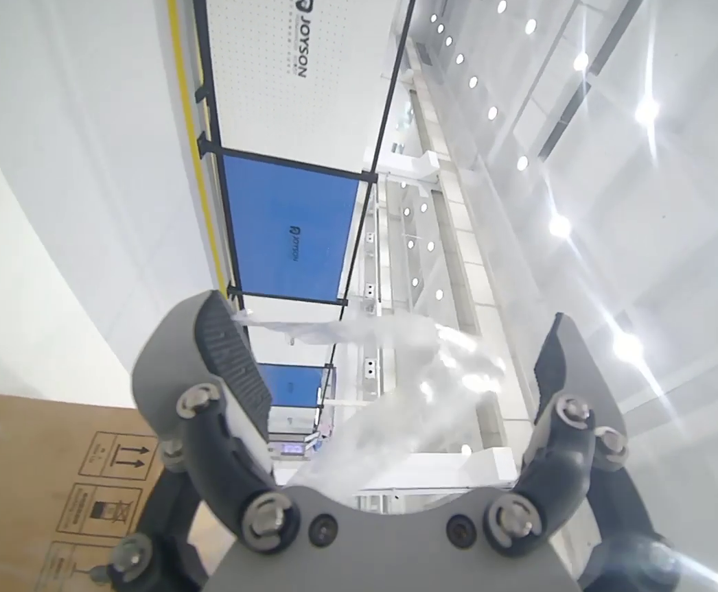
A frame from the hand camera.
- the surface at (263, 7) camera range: 165.1 centimeters
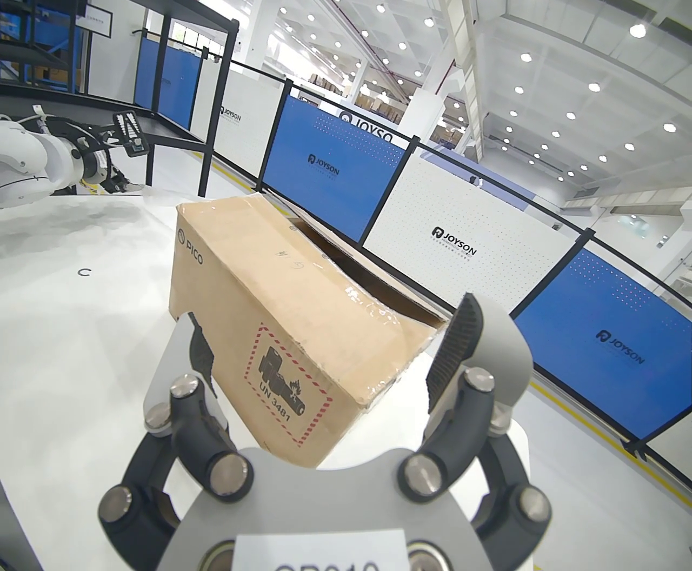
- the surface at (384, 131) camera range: 236.3 centimeters
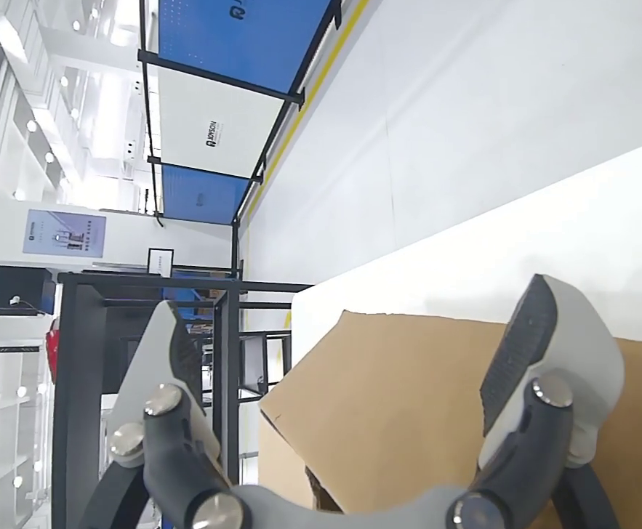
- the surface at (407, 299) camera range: 38.3 centimeters
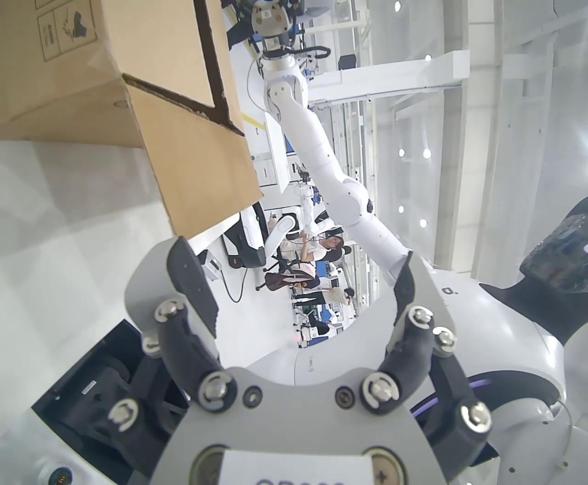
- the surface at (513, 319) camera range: 32.7 centimeters
